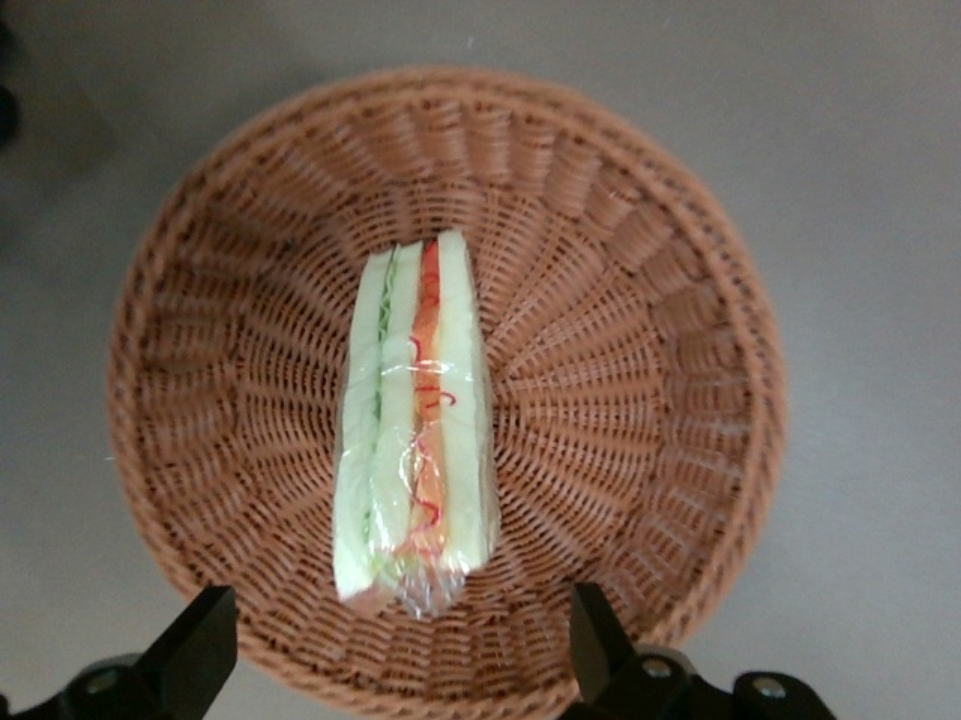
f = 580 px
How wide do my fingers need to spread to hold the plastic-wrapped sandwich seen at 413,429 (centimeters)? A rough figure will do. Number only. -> 6
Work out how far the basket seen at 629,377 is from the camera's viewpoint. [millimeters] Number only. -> 292
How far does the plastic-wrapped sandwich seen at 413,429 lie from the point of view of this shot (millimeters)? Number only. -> 234
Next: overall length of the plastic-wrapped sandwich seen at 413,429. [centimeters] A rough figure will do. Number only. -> 16
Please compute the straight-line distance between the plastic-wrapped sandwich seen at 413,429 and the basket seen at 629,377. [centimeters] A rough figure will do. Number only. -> 12
